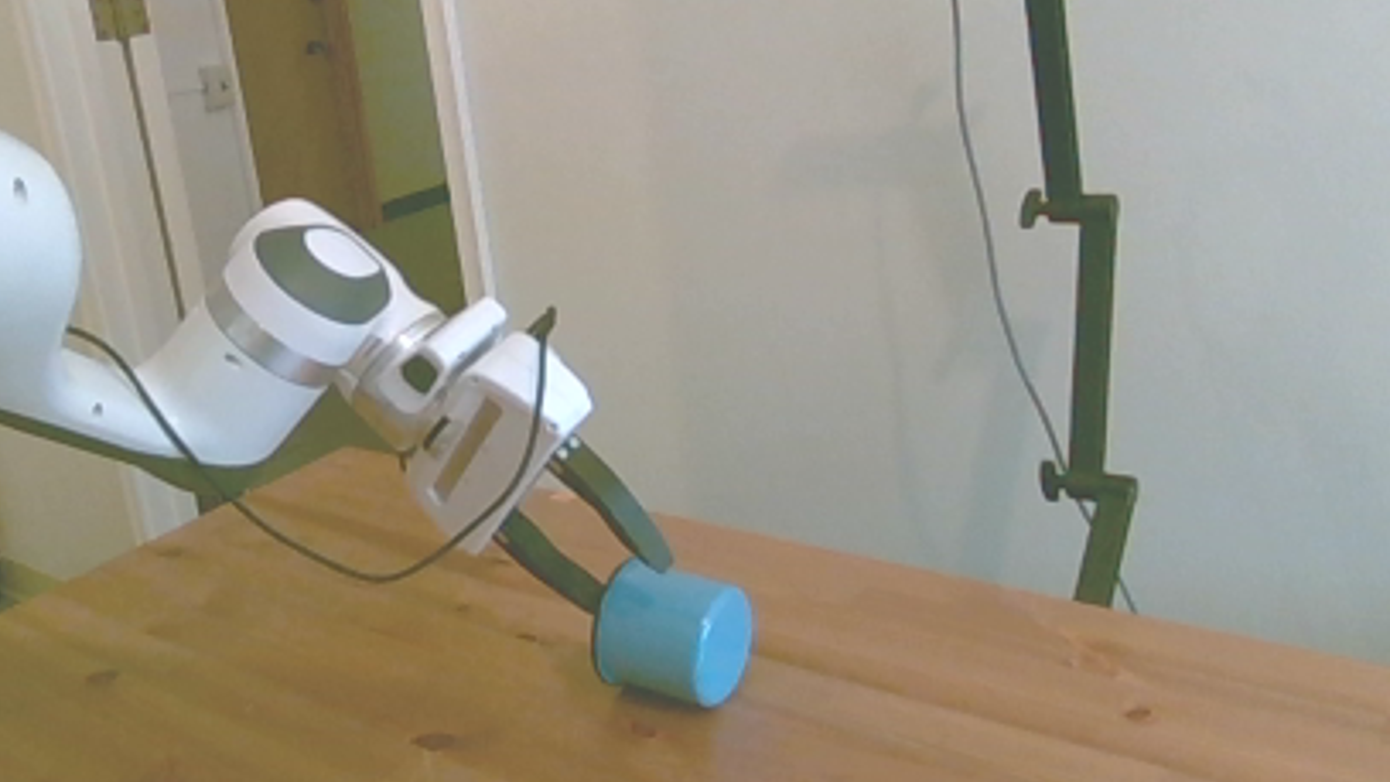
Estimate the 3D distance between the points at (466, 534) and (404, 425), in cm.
11.5
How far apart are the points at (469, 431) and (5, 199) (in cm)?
35.7
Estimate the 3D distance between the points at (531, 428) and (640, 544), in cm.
10.0
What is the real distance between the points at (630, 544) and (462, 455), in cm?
13.2
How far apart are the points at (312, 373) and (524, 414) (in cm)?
13.0
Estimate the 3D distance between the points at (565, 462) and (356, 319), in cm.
15.6
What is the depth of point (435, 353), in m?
0.824
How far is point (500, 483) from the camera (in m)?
0.879
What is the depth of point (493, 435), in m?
0.855
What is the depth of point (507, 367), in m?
0.819
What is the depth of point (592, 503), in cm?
83.9
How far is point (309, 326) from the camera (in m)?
0.790
